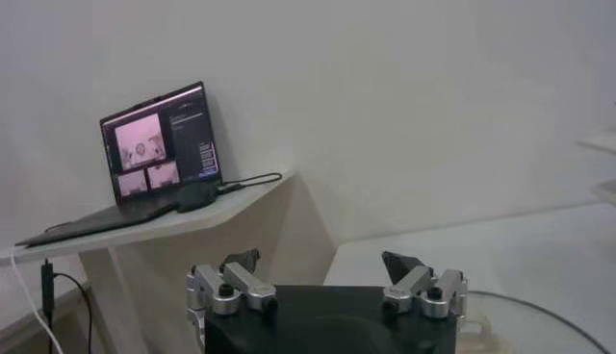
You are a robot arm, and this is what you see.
How far back from the lens is the point at 173,114?
Answer:
About 31.2 inches
Could you check which is nearer to the camera, the point at 15,96 or the point at 238,125?
Answer:
The point at 238,125
What's the additional depth of the point at 149,207 compared with the point at 547,248?
Answer:
About 5.1 inches
So how far is the point at 149,207 from the point at 0,161?
Answer:
About 33.9 inches
The point at 360,149 or the point at 0,161, farther from camera?
Answer:
The point at 0,161
